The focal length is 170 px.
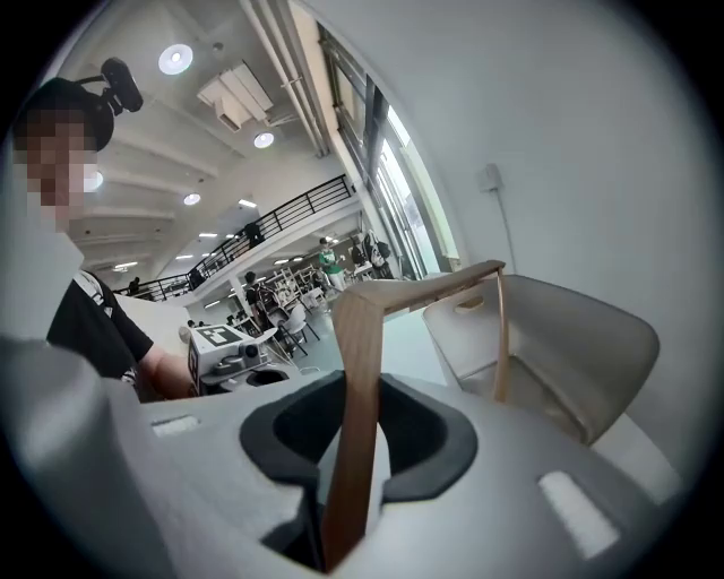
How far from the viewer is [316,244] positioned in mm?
5584

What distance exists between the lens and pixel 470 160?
514 millimetres

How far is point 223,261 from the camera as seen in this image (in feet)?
16.28

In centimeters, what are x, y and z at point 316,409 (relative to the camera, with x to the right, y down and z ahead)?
(-2.4, 6.2, 7.5)

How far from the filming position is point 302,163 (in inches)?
181.31

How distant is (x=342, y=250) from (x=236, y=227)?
3837 millimetres

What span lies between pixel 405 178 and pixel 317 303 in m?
4.16

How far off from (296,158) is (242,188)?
2058 mm

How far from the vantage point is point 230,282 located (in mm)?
4881

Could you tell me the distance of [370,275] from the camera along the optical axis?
3876mm

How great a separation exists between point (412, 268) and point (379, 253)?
95.8cm

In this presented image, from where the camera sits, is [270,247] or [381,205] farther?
[270,247]

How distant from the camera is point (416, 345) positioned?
656 mm

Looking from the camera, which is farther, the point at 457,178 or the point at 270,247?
the point at 270,247

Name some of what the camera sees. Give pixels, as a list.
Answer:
- container [594, 329]

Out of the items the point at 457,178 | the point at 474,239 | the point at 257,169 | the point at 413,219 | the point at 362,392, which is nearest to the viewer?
the point at 362,392

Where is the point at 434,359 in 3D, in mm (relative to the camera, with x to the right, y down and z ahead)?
(250, 243, 541)

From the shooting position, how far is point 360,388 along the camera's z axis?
10.0 centimetres
